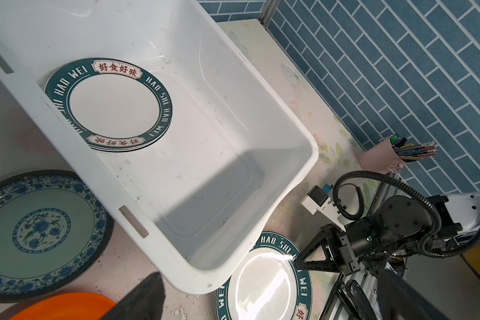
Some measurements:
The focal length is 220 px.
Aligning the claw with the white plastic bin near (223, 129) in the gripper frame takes 9.9 cm to the left and 9.1 cm down.
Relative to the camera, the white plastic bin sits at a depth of 50.0 cm.
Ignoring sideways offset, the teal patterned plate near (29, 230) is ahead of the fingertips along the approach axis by 15.4 cm.
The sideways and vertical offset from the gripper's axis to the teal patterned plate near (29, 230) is 30.7 cm to the left and 12.0 cm down.
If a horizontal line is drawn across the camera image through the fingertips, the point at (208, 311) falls below it.
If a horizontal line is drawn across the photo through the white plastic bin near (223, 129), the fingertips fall below it.
